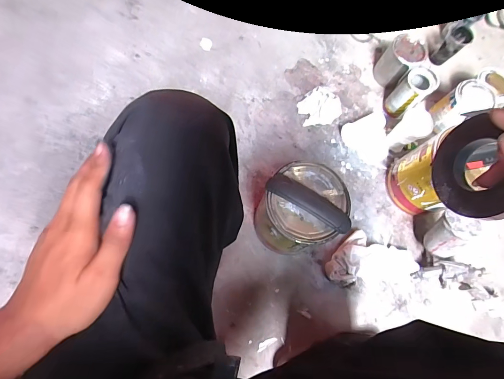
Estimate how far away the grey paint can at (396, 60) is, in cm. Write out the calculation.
Edges: (373, 77), (424, 41)
True size ~ 17.7 cm
Size in pixels = sqrt((424 - 373)**2 + (77 - 41)**2) = 62 px
Focal length ~ 320 px
Distance = focal length * true size / size in pixels = 320 * 17.7 / 62 = 91.4 cm
